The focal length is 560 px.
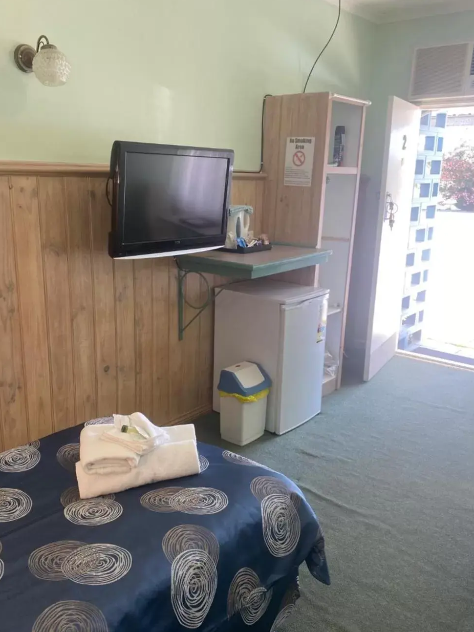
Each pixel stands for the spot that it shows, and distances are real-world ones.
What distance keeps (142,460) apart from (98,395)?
1013mm

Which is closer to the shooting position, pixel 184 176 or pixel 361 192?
pixel 184 176

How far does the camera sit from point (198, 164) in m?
2.48

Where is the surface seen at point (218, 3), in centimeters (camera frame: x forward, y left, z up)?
(281, 9, 156)

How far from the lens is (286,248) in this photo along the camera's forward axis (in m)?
3.19

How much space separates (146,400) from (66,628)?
176 centimetres

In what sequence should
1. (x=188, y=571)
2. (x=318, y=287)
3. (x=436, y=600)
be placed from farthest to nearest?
(x=318, y=287), (x=436, y=600), (x=188, y=571)

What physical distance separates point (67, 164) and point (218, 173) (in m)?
0.74

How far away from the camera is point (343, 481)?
2.62m

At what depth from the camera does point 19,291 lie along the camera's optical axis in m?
2.14

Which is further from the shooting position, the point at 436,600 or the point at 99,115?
the point at 99,115

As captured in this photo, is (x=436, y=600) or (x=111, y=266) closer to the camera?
(x=436, y=600)

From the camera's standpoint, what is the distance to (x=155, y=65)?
8.34 ft

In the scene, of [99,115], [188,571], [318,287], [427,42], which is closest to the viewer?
[188,571]

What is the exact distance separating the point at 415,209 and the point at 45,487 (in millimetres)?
3718

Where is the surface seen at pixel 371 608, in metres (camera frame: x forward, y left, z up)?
(1.88, -0.45, -0.99)

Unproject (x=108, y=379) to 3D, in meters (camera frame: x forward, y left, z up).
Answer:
(2.61, 0.60, -0.30)

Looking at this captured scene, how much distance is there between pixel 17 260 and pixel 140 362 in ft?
2.85

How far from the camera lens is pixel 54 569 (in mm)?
1271

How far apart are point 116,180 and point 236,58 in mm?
1329

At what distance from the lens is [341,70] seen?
387 centimetres

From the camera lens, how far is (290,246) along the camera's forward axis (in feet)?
10.8

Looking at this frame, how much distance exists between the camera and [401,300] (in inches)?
177
